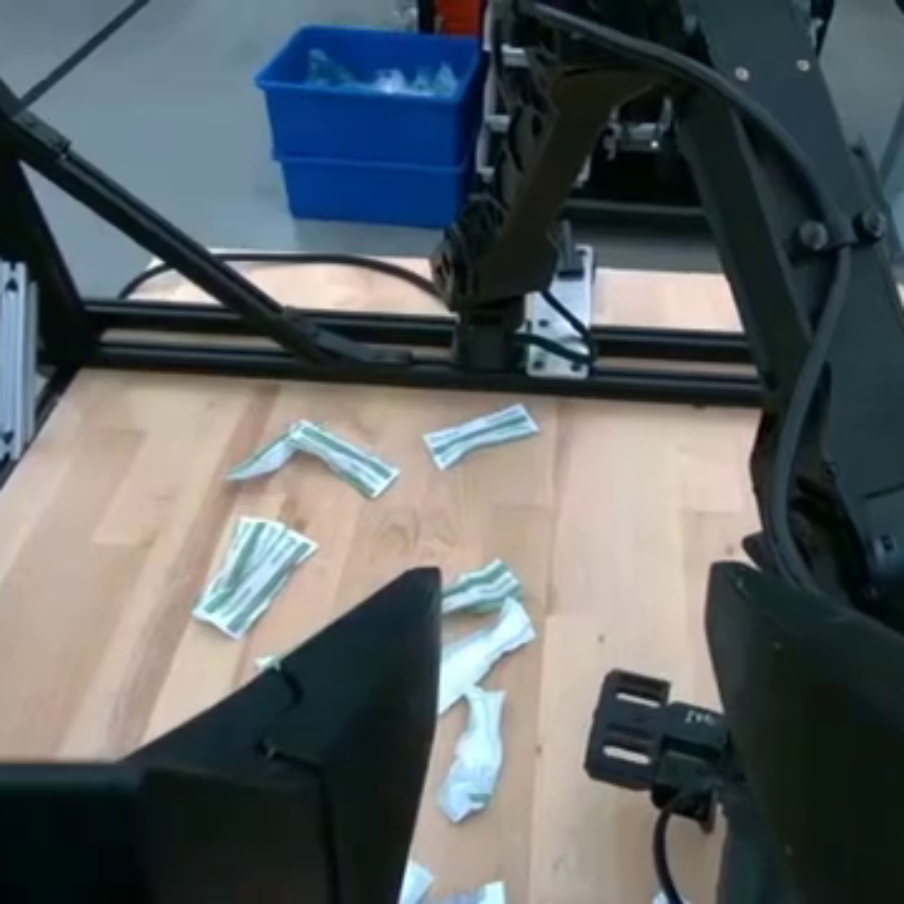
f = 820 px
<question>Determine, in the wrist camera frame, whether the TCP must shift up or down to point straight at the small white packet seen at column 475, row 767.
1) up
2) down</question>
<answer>2)</answer>
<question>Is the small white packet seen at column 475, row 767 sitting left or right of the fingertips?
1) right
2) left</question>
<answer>2)</answer>
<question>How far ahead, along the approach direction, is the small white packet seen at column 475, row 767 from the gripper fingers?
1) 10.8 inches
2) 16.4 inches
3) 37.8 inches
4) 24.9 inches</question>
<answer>1)</answer>
